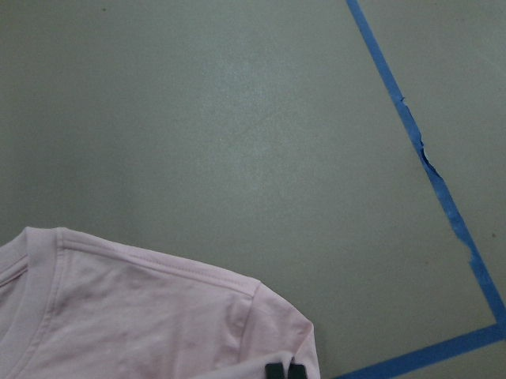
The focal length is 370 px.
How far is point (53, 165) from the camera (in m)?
0.258
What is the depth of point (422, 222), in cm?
25.6
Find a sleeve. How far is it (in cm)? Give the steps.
Position in the image: (277, 327)
Endpoints: (246, 321), (314, 338)
Apparent span = √((314 − 246)² + (338 − 321)²) = 70 px
True span ≈ 4.3 cm
Depth = focal length × true span ÷ apparent span = 370 × 4.3 ÷ 70 = 22.7 cm
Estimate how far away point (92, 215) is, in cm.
24.6
